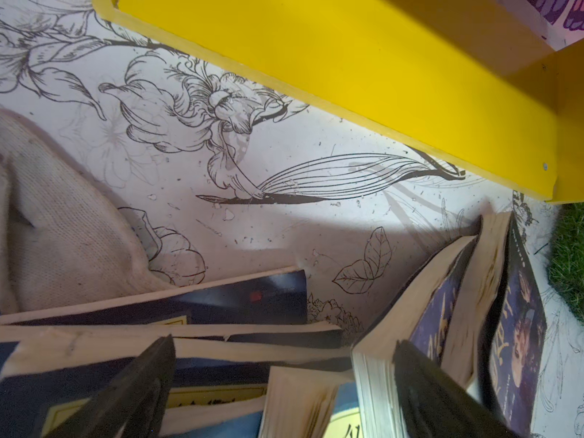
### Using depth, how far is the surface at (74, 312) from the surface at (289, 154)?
Approximately 15.4 cm

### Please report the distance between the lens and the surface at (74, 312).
Approximately 11.2 cm

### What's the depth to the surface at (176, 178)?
Approximately 15.5 cm

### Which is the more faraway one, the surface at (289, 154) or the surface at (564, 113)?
The surface at (564, 113)

